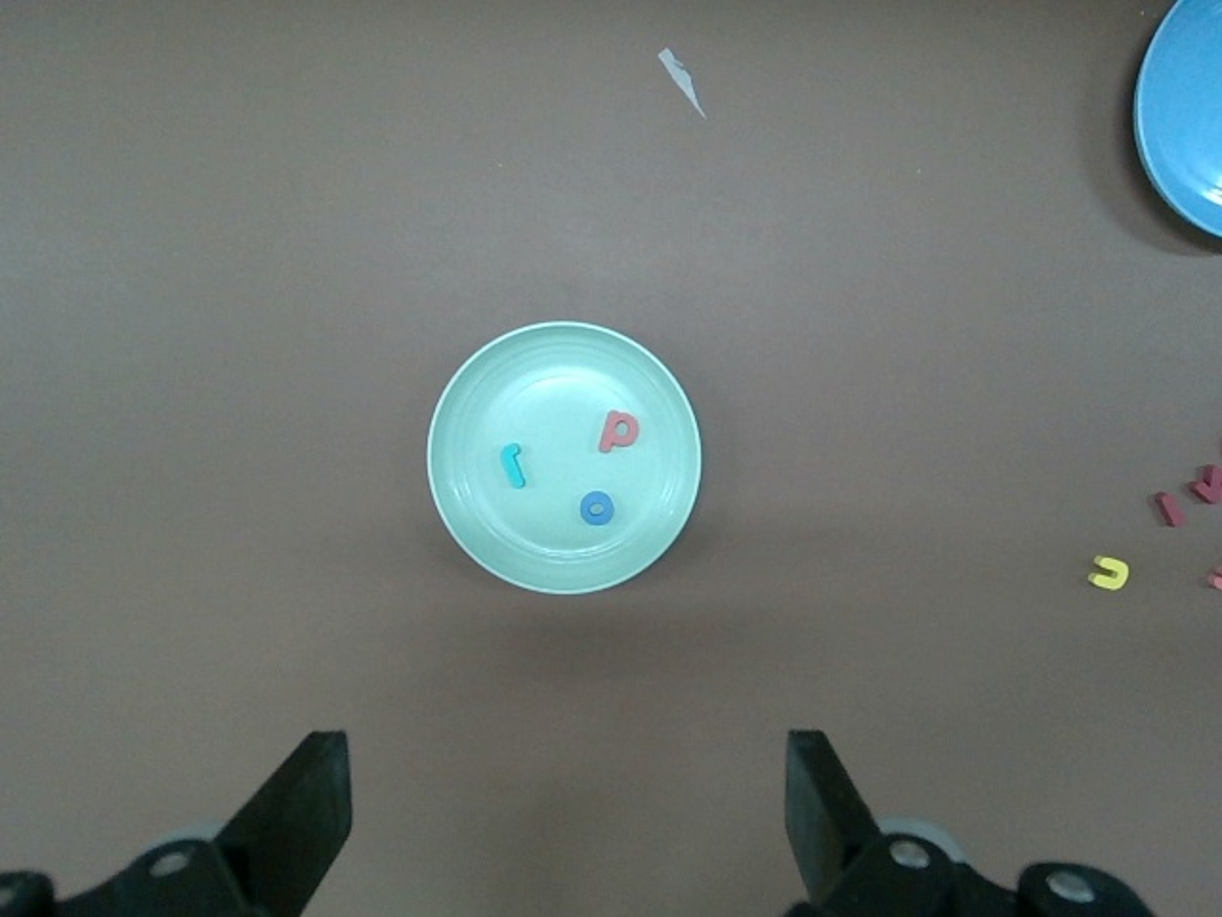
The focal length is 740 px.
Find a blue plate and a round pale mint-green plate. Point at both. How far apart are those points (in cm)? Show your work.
Blue plate: pixel (1177, 106), depth: about 51.6 cm
Round pale mint-green plate: pixel (541, 390), depth: about 54.7 cm
Difference across the image: about 49.1 cm
Depth difference = 54.7 - 51.6 = 3.1 cm
Straight-line distance = sqrt(difference across the image^2 + depth difference^2) = sqrt(49.1^2 + 3.1^2) = 49.2 cm
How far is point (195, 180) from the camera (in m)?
0.532
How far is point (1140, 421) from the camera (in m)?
0.553
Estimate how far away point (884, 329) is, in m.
0.545
